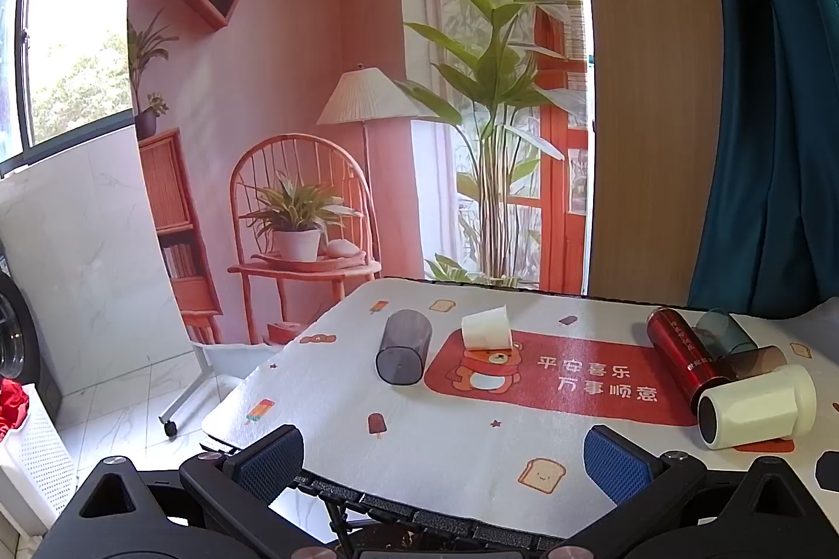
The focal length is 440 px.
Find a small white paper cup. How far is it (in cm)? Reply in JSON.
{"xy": [485, 329], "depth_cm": 61.4}
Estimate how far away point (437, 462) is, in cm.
45.3
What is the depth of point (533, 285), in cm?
102.1
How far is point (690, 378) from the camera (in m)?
0.472
